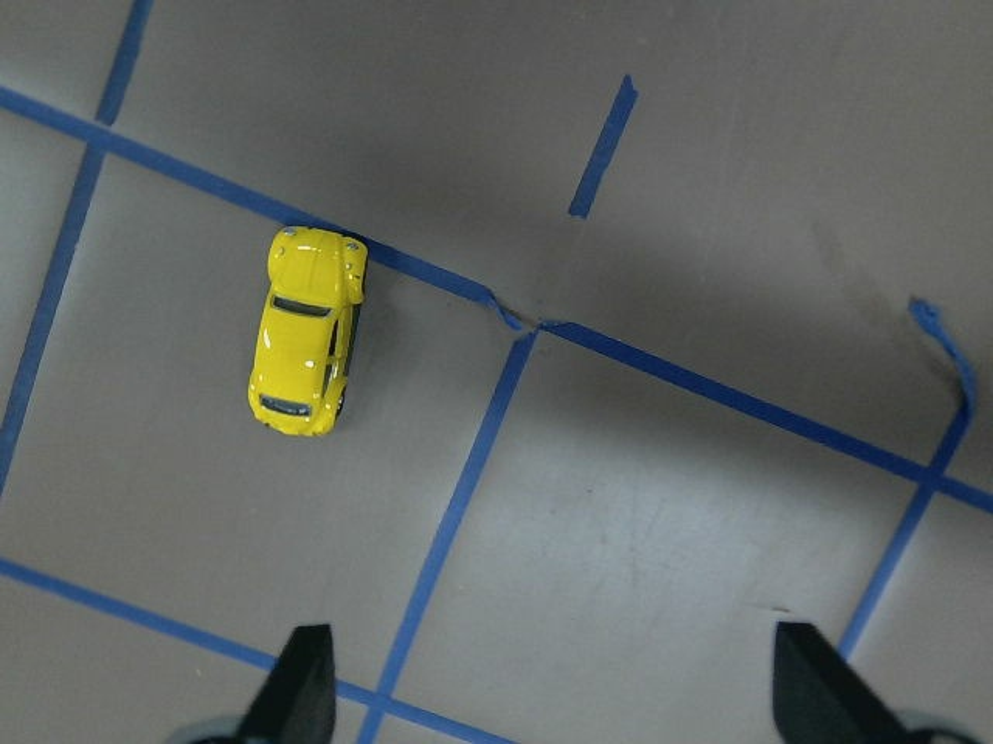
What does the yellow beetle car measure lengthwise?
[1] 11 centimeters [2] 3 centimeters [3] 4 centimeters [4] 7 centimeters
[1] 11 centimeters
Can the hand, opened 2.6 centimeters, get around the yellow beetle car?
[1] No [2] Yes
[1] No
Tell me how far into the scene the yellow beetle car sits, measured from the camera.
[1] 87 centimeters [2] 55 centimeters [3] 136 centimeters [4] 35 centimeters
[4] 35 centimeters
